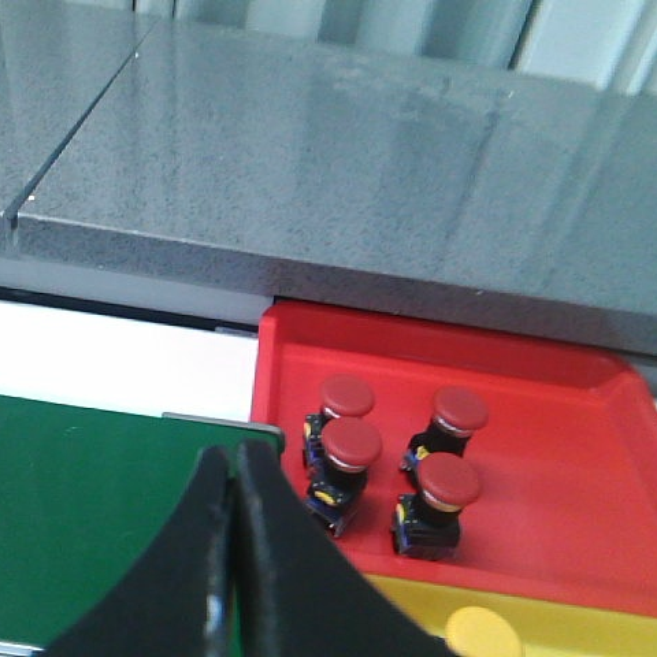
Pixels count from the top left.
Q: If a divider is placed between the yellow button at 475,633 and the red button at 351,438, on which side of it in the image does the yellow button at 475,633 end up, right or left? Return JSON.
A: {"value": "right"}
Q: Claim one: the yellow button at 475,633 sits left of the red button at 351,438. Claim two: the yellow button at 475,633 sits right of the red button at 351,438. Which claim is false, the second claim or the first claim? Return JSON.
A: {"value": "the first claim"}
